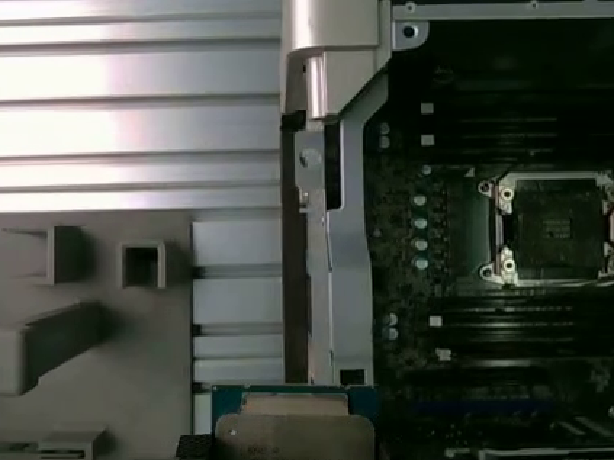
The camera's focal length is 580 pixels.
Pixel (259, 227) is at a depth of 39.8 cm.
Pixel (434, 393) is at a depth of 38.1 cm.
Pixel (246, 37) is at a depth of 40.2 cm.
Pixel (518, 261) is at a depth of 38.6 cm.
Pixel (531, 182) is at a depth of 38.8 cm.
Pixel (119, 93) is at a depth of 39.5 cm.
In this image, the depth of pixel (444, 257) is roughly 38.4 cm.
